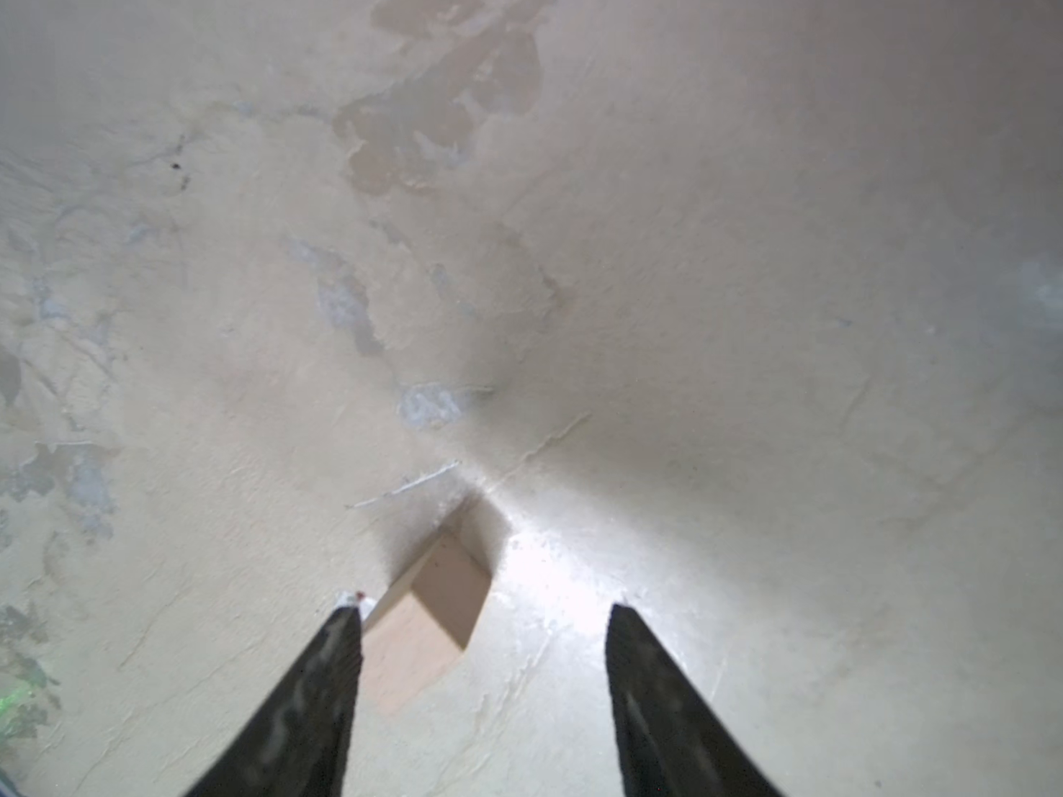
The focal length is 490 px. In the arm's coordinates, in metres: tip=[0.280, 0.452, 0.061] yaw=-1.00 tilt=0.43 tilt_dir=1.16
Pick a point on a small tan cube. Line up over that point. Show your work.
Small tan cube: pixel (418, 631)
Spot straight below the gripper: (519, 537)
Offset right in the picture ≈ -0.020 m
Offset up in the picture ≈ -0.012 m
Picture right, in the arm's axes = (cos(yaw), sin(yaw)) = (cos(-1.00), sin(-1.00)) = (0.540, -0.841)
Picture up, in the arm's axes = (-sin(yaw), cos(yaw)) = (0.841, 0.540)
Move = offset right · picture right + offset up · picture up = -0.020 · (0.540, -0.841) + (-0.012) · (0.841, 0.540) = (-0.021, 0.010) m
Target = tip + move = (0.280, 0.452) + (-0.021, 0.010) = (0.259, 0.462) m
Distance to move = √((-0.021)² + 0.010²) = 0.023 m
Lined up before the move (within 0.02 m)? 0.023 ≥ 0.02, so no
